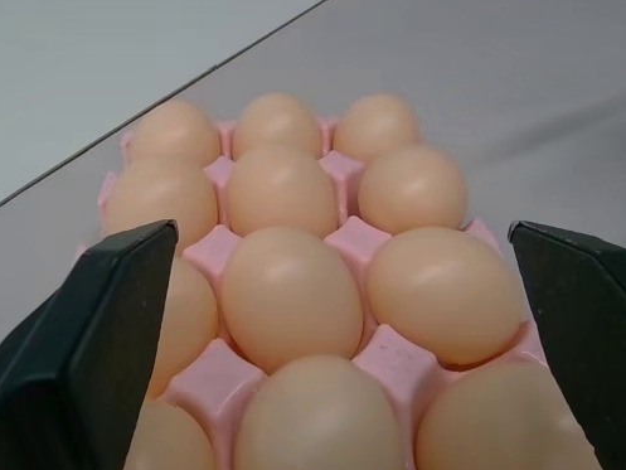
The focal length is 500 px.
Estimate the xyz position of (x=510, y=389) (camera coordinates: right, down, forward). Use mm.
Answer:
(43, 34, 110)

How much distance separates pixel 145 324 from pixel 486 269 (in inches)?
3.51

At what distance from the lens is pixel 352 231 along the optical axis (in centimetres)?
15.9

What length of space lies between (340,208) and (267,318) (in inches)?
2.36

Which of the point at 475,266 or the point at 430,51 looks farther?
the point at 430,51

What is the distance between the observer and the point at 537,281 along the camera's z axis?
94 millimetres

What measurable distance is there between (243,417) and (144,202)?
0.079m

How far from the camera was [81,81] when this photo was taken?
1.003 ft

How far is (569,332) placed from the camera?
0.274 ft

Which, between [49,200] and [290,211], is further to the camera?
[49,200]

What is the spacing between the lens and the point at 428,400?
122 mm

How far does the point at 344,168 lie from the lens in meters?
0.188

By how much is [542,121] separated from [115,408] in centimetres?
27.1

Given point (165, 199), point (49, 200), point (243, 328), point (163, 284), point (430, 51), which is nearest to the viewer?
point (163, 284)

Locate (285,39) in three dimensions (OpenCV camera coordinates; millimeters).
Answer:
(-21, -145, 362)

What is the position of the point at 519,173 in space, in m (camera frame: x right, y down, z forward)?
(0.098, -0.030, 0.238)

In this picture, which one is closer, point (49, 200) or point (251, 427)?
point (251, 427)

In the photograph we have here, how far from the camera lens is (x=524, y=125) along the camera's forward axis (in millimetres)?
272

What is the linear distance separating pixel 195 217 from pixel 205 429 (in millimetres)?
71

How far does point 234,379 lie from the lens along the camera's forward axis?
4.79 inches

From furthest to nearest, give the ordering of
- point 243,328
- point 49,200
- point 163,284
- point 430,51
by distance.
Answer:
point 430,51 > point 49,200 > point 243,328 > point 163,284

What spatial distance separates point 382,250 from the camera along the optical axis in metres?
0.143

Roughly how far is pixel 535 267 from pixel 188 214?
10.7cm
